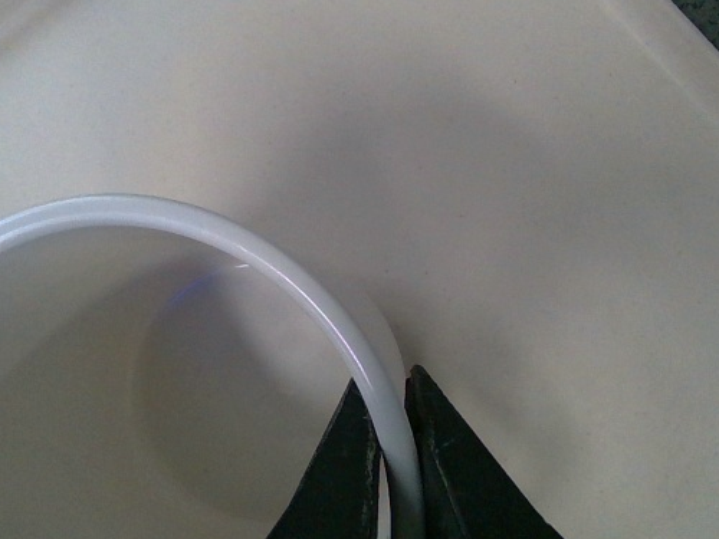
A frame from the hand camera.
the spot at x=122, y=204-to-plate near x=516, y=151 depth gap = 0.096 meters
the spot at x=670, y=449 z distance from camera = 0.167 meters
estimated depth of the spot at x=672, y=414 = 0.167 meters
the spot at x=505, y=249 camera range = 0.174 meters
